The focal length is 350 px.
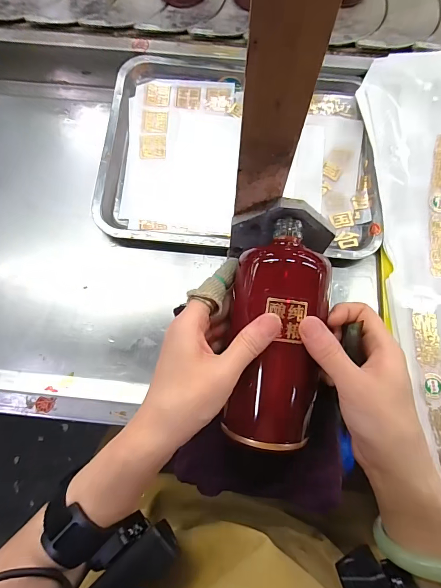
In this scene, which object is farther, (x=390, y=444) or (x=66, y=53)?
(x=66, y=53)

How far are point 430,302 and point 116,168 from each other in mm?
410

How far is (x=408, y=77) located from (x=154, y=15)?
356 mm

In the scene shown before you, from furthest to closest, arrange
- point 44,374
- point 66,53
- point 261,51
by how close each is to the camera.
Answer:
point 66,53
point 44,374
point 261,51

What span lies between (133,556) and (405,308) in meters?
0.353

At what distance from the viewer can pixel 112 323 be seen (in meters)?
0.393

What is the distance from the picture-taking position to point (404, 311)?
1.286 ft

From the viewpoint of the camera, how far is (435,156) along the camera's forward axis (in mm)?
440

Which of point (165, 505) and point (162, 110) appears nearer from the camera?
point (165, 505)

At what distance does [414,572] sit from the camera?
0.246 metres

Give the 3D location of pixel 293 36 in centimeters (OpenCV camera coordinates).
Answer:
(3.6, -12.6, 16.9)

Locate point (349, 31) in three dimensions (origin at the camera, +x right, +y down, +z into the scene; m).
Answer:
(0.180, -0.365, 0.482)

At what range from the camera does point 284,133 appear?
22.3 cm

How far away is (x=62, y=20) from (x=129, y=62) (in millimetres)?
133

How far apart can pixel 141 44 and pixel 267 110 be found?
363mm

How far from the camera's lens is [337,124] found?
1.499ft

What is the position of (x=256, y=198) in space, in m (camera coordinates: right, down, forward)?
(0.031, -0.082, 0.297)

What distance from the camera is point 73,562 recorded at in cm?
24.1

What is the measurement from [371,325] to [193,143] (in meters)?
0.322

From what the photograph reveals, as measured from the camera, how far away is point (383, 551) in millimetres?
261

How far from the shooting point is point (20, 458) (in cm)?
99.8

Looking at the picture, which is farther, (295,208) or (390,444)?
(295,208)

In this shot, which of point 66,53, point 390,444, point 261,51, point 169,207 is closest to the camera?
point 261,51
